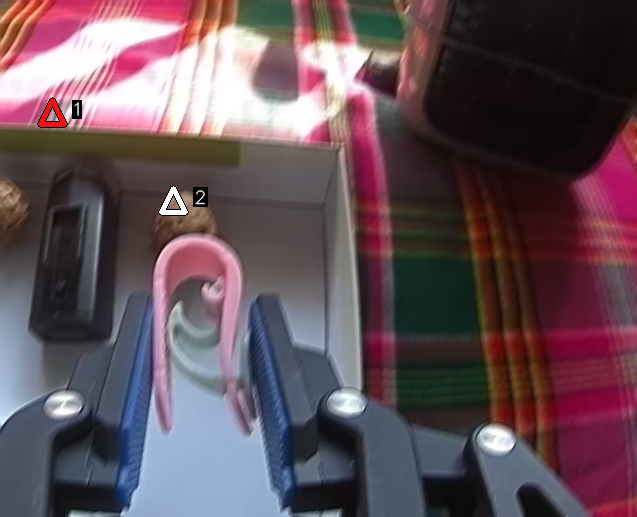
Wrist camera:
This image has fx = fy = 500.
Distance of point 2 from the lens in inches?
6.4 inches
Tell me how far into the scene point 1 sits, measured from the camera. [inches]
8.3 inches
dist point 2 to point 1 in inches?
4.2 inches
